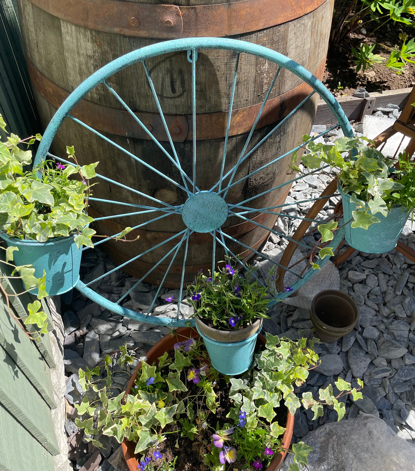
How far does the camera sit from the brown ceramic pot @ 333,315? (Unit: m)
1.487 m.

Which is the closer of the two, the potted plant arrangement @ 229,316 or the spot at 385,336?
The potted plant arrangement @ 229,316.

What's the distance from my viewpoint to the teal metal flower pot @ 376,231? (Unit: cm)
111.5 cm.

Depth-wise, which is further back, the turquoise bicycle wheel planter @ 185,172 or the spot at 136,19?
The turquoise bicycle wheel planter @ 185,172.

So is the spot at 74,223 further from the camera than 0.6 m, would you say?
Yes.

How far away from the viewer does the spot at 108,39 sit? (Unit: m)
1.110 m.

